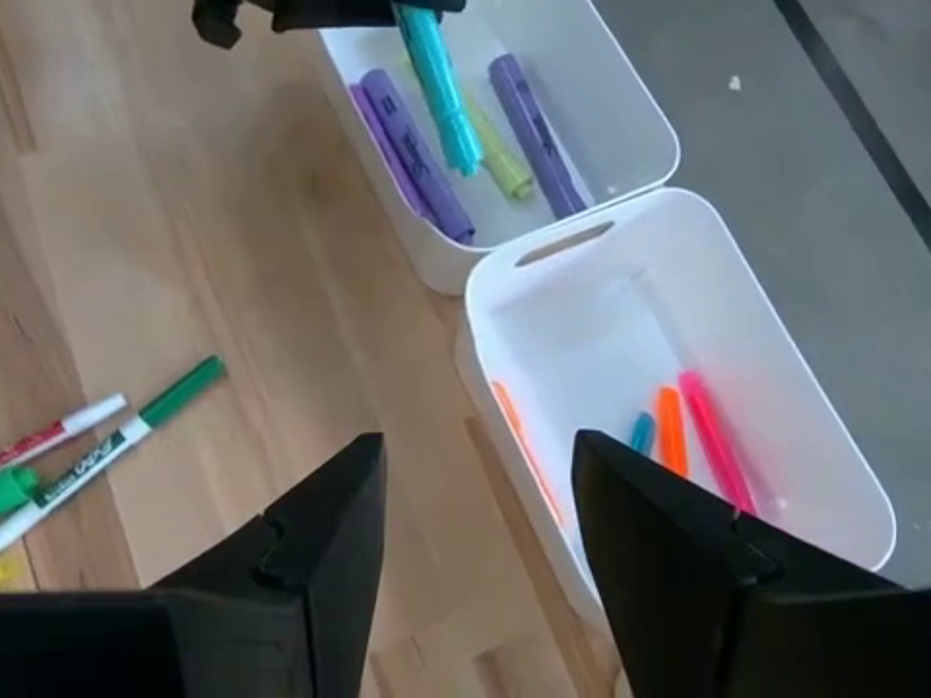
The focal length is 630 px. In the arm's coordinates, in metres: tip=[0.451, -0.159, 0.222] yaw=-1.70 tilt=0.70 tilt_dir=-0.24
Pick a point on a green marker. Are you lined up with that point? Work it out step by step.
Green marker: pixel (171, 400)
Spot straight below the gripper: (403, 532)
Error right in the image ≈ -0.120 m
Error up in the image ≈ 0.062 m
Image right, in the arm's axes = (cos(yaw), sin(yaw)) = (cos(-1.70), sin(-1.70)) = (-0.129, -0.992)
Image up, in the arm's axes = (-sin(yaw), cos(yaw)) = (0.992, -0.129)
Move = error right * image right + error up * image up = -0.120 * (-0.129, -0.992) + 0.062 * (0.992, -0.129) = (0.077, 0.111) m
Target = tip + move = (0.451, -0.159) + (0.077, 0.111) = (0.528, -0.048) m
Length of the move = sqrt(0.077^2 + 0.111^2) = 0.135 m
Lined up (within 0.02 m)? 0.135 >= 0.02, so no
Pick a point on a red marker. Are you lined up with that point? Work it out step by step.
Red marker: pixel (80, 419)
Spot straight below the gripper: (403, 532)
Error right in the image ≈ -0.163 m
Error up in the image ≈ 0.050 m
Image right, in the arm's axes = (cos(yaw), sin(yaw)) = (cos(-1.70), sin(-1.70)) = (-0.129, -0.992)
Image up, in the arm's axes = (-sin(yaw), cos(yaw)) = (0.992, -0.129)
Move = error right * image right + error up * image up = -0.163 * (-0.129, -0.992) + 0.050 * (0.992, -0.129) = (0.071, 0.155) m
Target = tip + move = (0.451, -0.159) + (0.071, 0.155) = (0.522, -0.004) m
Length of the move = sqrt(0.071^2 + 0.155^2) = 0.170 m
Lined up (within 0.02 m)? 0.170 >= 0.02, so no
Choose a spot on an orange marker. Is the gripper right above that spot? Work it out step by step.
Orange marker: pixel (672, 439)
Spot straight below the gripper: (403, 532)
Error right in the image ≈ 0.147 m
Error up in the image ≈ 0.050 m
Image right, in the arm's axes = (cos(yaw), sin(yaw)) = (cos(-1.70), sin(-1.70)) = (-0.129, -0.992)
Image up, in the arm's axes = (-sin(yaw), cos(yaw)) = (0.992, -0.129)
Move = error right * image right + error up * image up = 0.147 * (-0.129, -0.992) + 0.050 * (0.992, -0.129) = (0.031, -0.152) m
Target = tip + move = (0.451, -0.159) + (0.031, -0.152) = (0.482, -0.311) m
Length of the move = sqrt(0.031^2 + (-0.152)^2) = 0.155 m
Lined up (within 0.02 m)? 0.155 >= 0.02, so no
